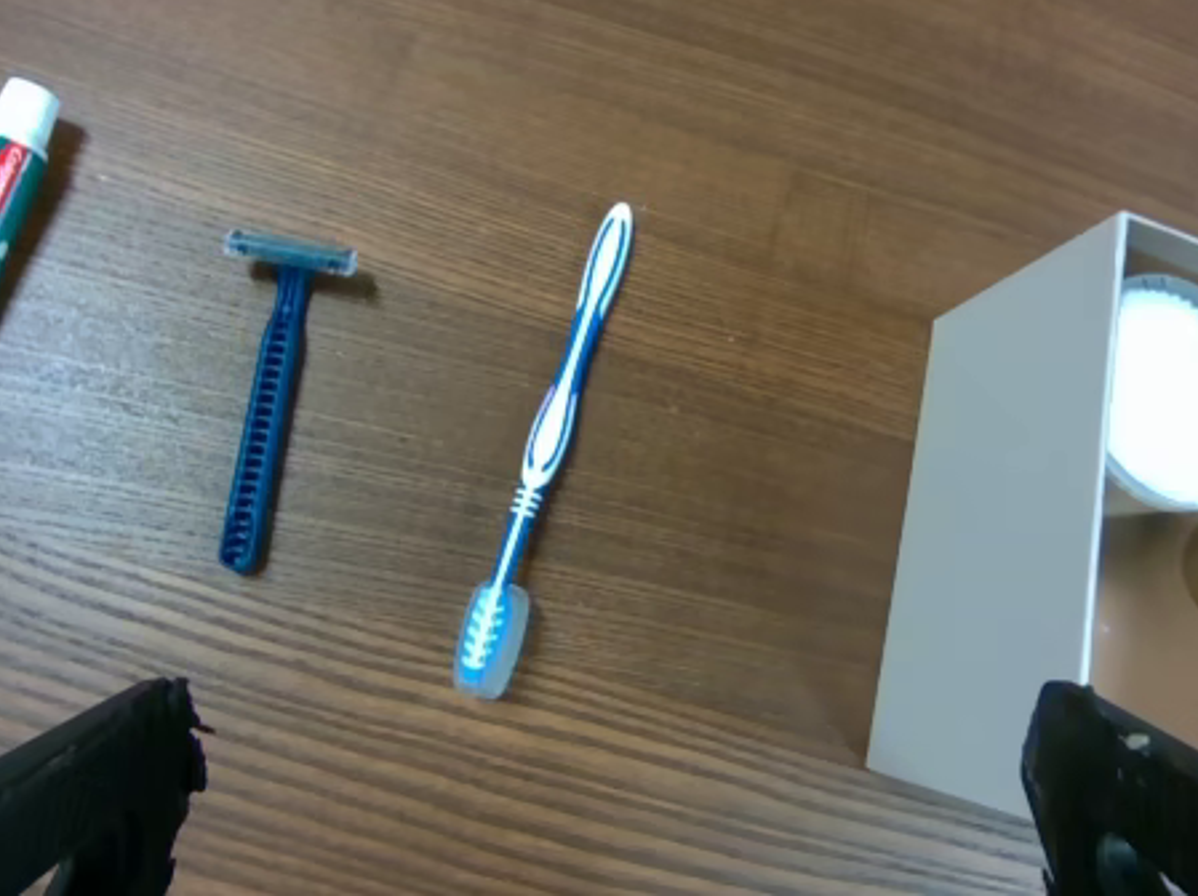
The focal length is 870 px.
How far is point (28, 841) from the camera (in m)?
0.069
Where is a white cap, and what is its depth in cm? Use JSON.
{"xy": [22, 110], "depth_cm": 28.0}
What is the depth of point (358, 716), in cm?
28.0
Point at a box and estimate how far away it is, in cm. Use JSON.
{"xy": [1036, 585], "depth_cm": 25.1}
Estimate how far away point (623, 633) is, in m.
0.305
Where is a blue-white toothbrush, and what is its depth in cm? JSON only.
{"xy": [492, 633], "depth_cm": 27.4}
